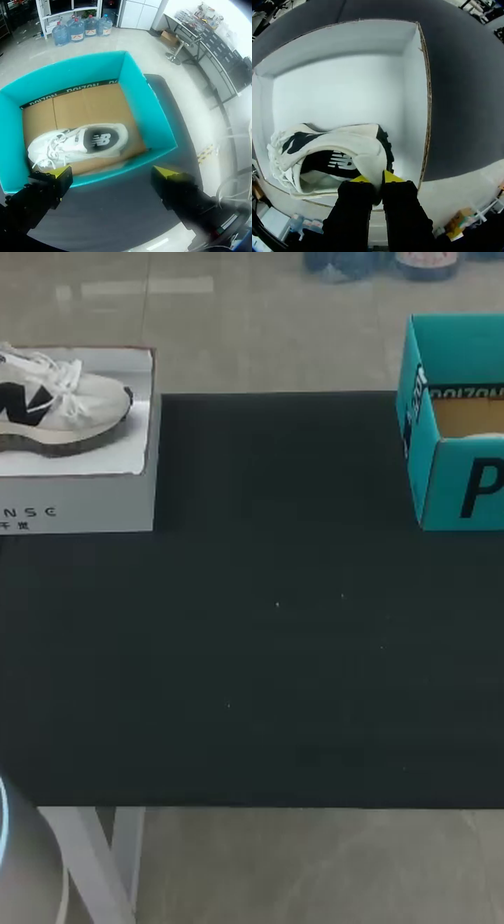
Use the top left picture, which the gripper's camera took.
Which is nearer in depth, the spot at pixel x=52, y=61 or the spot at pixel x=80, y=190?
spot at pixel x=80, y=190

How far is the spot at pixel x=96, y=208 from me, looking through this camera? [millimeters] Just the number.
268

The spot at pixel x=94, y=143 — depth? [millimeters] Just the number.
283

